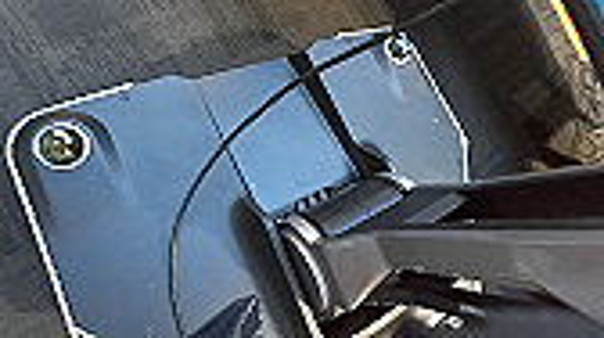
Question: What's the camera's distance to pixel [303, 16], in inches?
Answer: It's 34.7 in away.

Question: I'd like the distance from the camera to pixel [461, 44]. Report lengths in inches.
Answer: The camera is 44.5 in from pixel [461, 44].

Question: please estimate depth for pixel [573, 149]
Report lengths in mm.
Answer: Close to 1295 mm.

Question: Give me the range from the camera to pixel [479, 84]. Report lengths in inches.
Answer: The camera is 44.6 in from pixel [479, 84].

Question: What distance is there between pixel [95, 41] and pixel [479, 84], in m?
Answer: Approximately 1.159 m.

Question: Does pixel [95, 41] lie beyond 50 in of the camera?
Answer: No.

